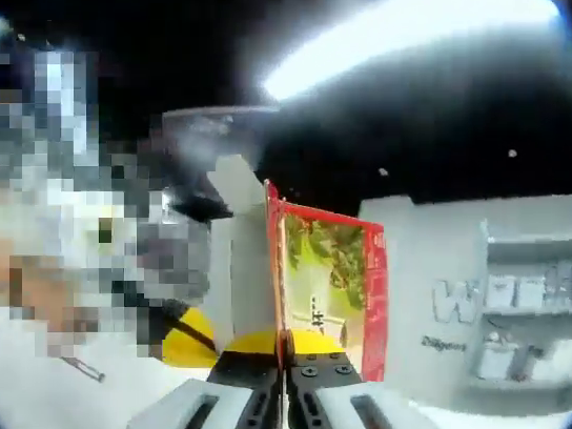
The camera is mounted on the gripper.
Question: What's the distance from my viewpoint to point (414, 387)?
Answer: About 4.9 ft from the camera.

Question: Need depth of point (386, 226) from the camera.
Answer: Roughly 8.7 ft from the viewpoint.

Question: Not the pixel distance, the real one: how far is point (414, 387) from point (386, 226)?
Answer: Roughly 6.6 ft.

Question: Point (366, 88) to point (307, 133), how far?
Answer: It comes to 3.0 ft.

Question: Which lies at a shorter distance from the camera: point (277, 88) or point (458, 208)?
Answer: Pretty sure it's point (277, 88).

Question: What's the range from the camera to point (307, 133)?
Answer: Depth: 7.8 ft.

